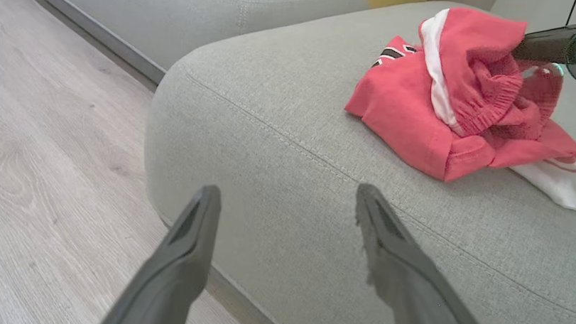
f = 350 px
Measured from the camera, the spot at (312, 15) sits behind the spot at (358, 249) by 19.2 in.
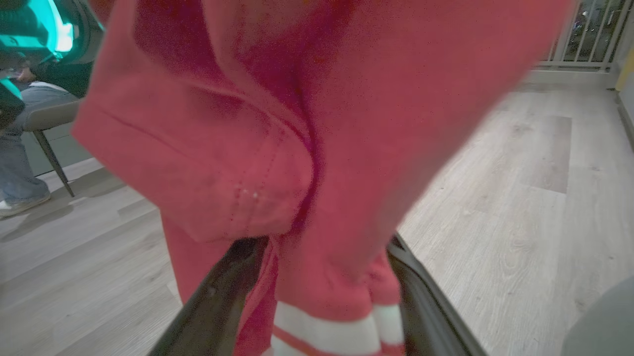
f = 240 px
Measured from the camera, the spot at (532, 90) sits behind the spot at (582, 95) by 12.3 in.
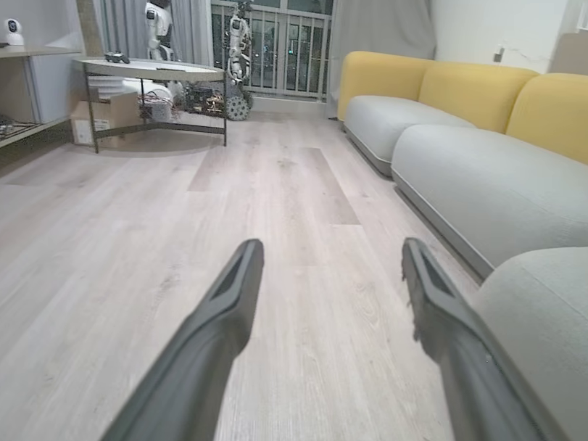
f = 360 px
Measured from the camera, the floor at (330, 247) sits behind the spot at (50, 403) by 21.3 in.
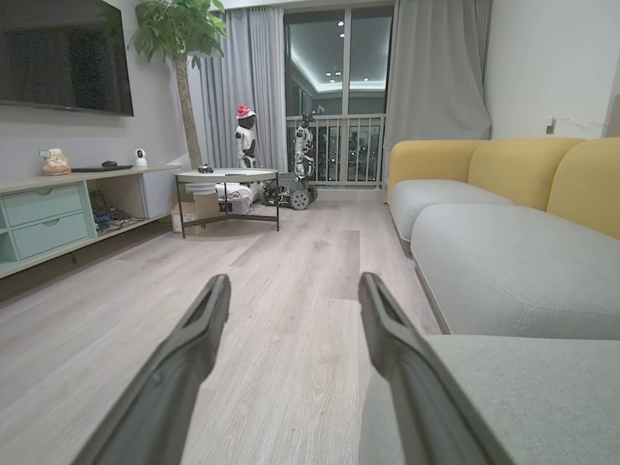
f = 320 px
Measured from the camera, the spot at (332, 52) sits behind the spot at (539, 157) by 81.6 in.
